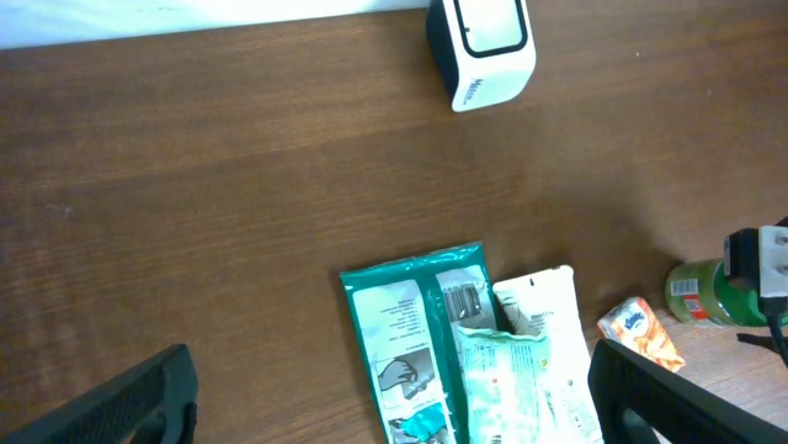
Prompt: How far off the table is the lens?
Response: About 379 mm.

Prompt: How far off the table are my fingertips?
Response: About 279 mm.

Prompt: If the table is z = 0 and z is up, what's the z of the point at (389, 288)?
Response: About 19 mm.

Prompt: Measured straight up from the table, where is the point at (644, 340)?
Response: About 29 mm.

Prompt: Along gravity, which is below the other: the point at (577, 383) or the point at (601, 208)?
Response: The point at (601, 208).

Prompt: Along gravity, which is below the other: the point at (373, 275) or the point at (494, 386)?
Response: The point at (373, 275).

